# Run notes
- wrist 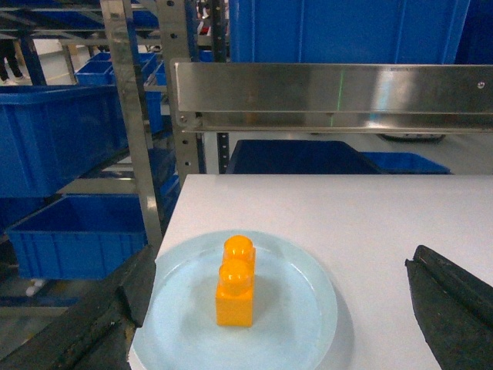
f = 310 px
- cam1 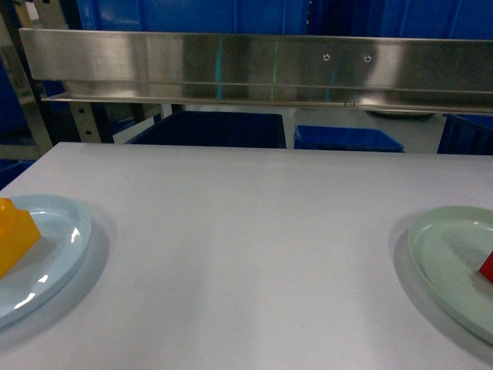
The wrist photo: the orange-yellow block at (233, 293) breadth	30 mm.
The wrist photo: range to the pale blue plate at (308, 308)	288 mm.
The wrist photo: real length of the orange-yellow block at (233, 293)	78 mm.
